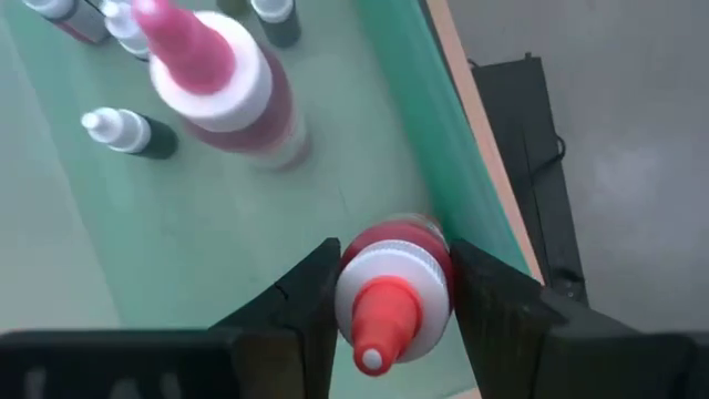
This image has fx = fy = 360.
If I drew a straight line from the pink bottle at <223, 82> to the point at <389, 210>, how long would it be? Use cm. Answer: 11.4 centimeters
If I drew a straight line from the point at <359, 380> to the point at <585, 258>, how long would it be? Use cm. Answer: 109.5 centimeters
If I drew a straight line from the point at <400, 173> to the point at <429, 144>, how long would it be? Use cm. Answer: 2.4 centimeters
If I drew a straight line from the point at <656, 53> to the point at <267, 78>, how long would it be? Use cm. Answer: 138.6 centimeters
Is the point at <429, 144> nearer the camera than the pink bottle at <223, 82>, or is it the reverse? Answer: The pink bottle at <223, 82>
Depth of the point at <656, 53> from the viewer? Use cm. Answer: 105.1 centimeters
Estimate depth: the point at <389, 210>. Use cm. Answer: 18.2 centimeters
